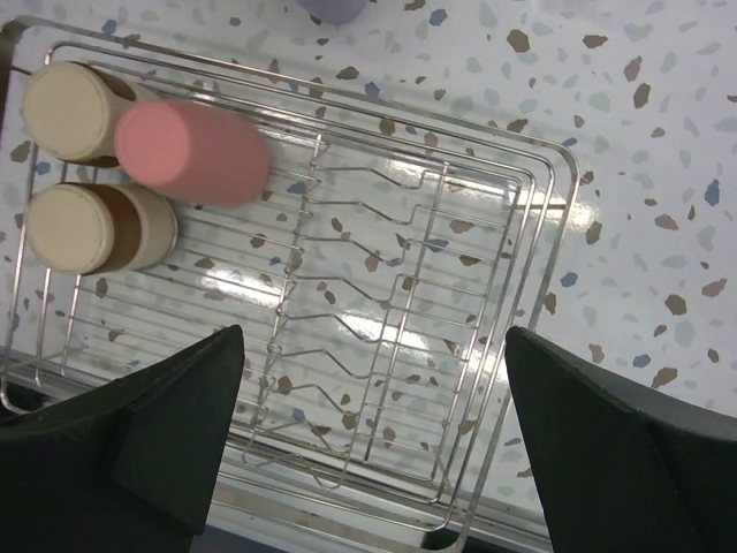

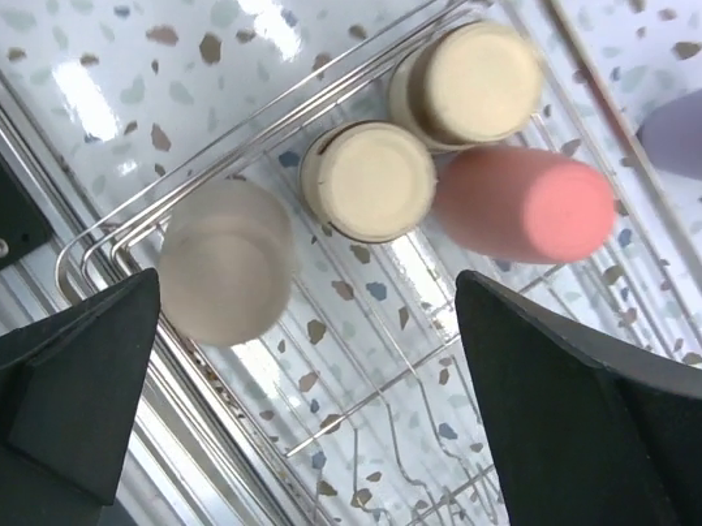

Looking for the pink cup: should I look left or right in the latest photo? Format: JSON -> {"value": "right"}
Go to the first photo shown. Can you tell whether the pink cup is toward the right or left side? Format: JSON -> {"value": "left"}
